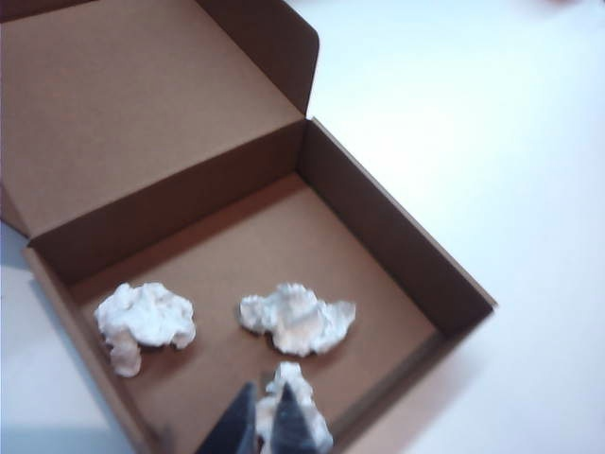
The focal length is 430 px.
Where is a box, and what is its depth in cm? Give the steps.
Location: (164, 158)
Endpoints: (54, 305), (323, 127)
Span in pixels = sqrt((323 - 54)^2 + (305 - 127)^2) = 323 px
Actual span ≈ 20.1 cm
Depth = focal length * actual span / span in pixels = 430 * 20.1 / 323 = 26.8 cm
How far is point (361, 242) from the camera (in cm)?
33.7
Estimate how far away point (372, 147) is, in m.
0.394
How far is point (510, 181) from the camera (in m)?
0.404
